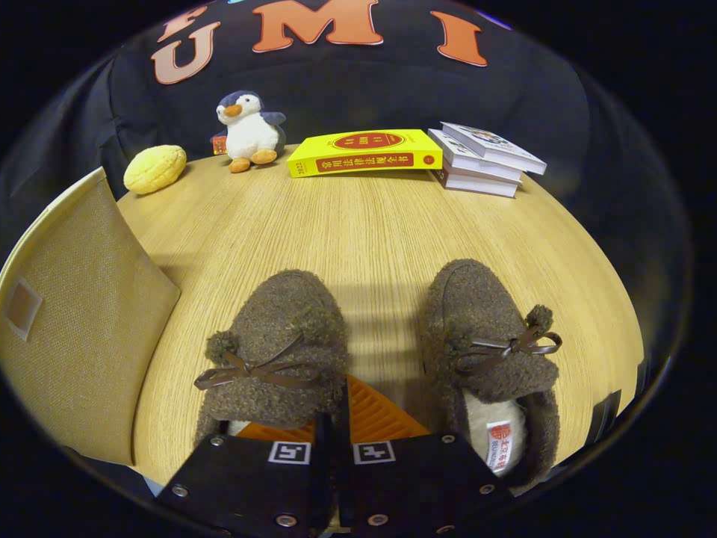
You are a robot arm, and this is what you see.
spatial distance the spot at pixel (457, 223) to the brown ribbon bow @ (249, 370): 31.6cm.
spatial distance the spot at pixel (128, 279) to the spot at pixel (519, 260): 42.6cm.
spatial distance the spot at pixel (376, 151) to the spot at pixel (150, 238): 40.6cm.
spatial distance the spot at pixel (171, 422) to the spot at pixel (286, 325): 17.1cm.
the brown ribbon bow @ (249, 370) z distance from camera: 10.0cm.
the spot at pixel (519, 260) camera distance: 27.2cm.
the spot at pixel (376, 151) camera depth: 35.6cm.
